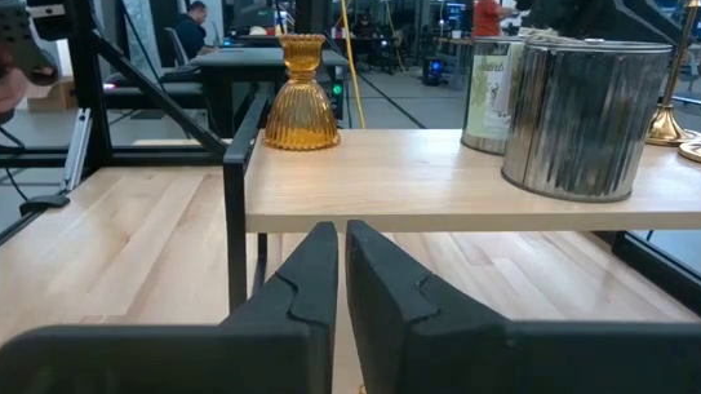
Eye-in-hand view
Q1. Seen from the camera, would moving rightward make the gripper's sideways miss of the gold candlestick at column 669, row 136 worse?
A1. no

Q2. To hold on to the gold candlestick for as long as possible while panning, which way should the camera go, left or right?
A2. right

